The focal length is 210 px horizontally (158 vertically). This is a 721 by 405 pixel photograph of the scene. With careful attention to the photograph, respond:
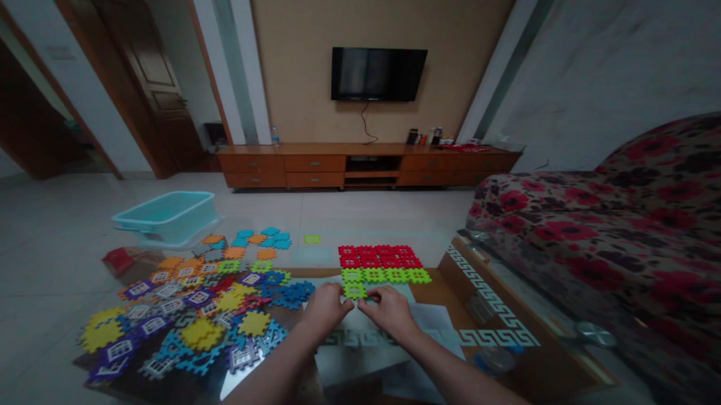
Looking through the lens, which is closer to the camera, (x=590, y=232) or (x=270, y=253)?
(x=270, y=253)

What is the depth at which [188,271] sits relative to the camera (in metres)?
0.486

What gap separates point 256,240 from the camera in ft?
2.076

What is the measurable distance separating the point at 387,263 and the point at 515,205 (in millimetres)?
817

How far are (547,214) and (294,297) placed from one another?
110.4 centimetres

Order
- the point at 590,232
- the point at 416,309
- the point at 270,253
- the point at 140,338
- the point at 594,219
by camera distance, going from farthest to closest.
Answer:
the point at 594,219 → the point at 590,232 → the point at 416,309 → the point at 270,253 → the point at 140,338

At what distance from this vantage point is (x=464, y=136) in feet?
7.763

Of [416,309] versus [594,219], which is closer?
[416,309]

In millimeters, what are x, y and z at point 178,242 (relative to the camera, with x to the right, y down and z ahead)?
(-567, 164, 579)

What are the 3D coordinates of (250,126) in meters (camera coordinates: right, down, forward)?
(-0.974, -0.892, 1.822)

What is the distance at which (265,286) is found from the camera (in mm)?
465

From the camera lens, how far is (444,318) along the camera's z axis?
75.9 cm

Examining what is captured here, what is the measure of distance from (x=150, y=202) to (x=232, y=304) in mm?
515

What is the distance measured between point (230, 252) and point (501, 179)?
127.3 centimetres

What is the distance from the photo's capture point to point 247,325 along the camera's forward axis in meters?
0.368

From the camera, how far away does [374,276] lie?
53.5 cm

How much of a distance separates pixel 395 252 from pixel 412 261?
0.056 meters

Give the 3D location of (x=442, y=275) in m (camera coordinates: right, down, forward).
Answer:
(0.349, 0.424, 0.974)

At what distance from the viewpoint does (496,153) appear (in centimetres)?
206.8

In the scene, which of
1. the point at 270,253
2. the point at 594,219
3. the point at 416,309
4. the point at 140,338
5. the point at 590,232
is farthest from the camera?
the point at 594,219

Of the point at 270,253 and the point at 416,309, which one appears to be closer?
the point at 270,253

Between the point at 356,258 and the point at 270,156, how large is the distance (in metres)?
1.500

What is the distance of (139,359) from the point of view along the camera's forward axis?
31.3cm
